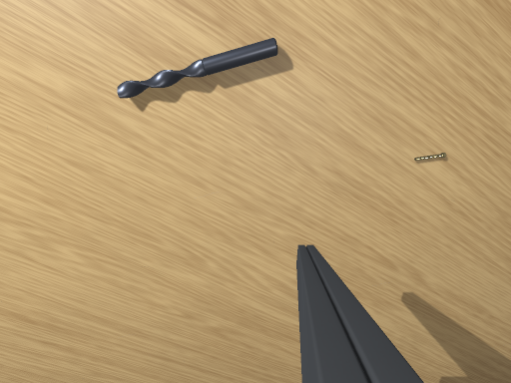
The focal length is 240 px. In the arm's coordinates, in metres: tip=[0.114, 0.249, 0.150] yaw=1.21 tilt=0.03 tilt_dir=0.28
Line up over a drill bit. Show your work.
Drill bit: at (203, 67)
Going straight down, the gripper lands at: (281, 184)
Error right in the image ≈ -0.064 m
Error up in the image ≈ 0.097 m
Image right, in the arm's axes = (cos(yaw), sin(yaw)) = (cos(1.21), sin(1.21)) = (0.353, 0.936)
Image up, in the arm's axes = (-sin(yaw), cos(yaw)) = (-0.936, 0.353)
Move = error right × image right + error up × image up = -0.064 × (0.353, 0.936) + 0.097 × (-0.936, 0.353) = (-0.113, -0.026) m
Target = tip + move = (0.114, 0.249) + (-0.113, -0.026) = (0.001, 0.223) m
Distance to move = √((-0.113)² + (-0.026)²) = 0.116 m
Already lined up (within 0.02 m)? 0.116 ≥ 0.02, so no
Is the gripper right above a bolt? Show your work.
Bolt: at (431, 157)
Going straight down, the gripper lands at: (281, 184)
Error right in the image ≈ 0.133 m
Error up in the image ≈ 0.028 m
Image right, in the arm's axes = (cos(yaw), sin(yaw)) = (cos(1.21), sin(1.21)) = (0.353, 0.936)
Image up, in the arm's axes = (-sin(yaw), cos(yaw)) = (-0.936, 0.353)
Move = error right × image right + error up × image up = 0.133 × (0.353, 0.936) + 0.028 × (-0.936, 0.353) = (0.021, 0.134) m
Target = tip + move = (0.114, 0.249) + (0.021, 0.134) = (0.135, 0.383) m
Distance to move = √(0.021² + 0.134²) = 0.136 m
Lined up (within 0.02 m)? 0.136 ≥ 0.02, so no
